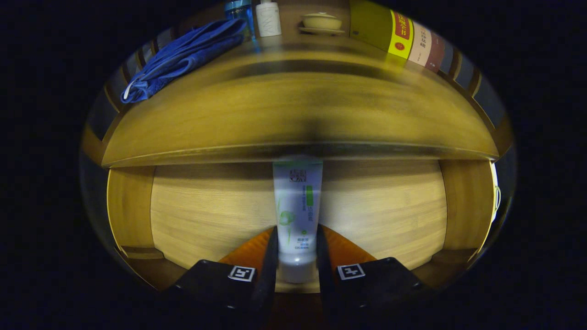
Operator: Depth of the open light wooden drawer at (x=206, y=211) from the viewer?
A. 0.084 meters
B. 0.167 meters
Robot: B
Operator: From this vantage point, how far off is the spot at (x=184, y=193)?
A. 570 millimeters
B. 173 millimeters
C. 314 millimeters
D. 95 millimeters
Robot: B
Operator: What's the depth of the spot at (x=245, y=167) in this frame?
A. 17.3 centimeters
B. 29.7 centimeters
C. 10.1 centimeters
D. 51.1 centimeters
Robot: A
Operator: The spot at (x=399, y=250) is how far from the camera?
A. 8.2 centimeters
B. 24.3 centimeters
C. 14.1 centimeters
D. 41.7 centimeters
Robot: C
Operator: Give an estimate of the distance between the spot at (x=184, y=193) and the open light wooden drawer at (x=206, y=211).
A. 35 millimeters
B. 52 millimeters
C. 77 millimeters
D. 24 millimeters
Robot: B
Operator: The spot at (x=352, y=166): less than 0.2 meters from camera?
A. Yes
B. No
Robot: A
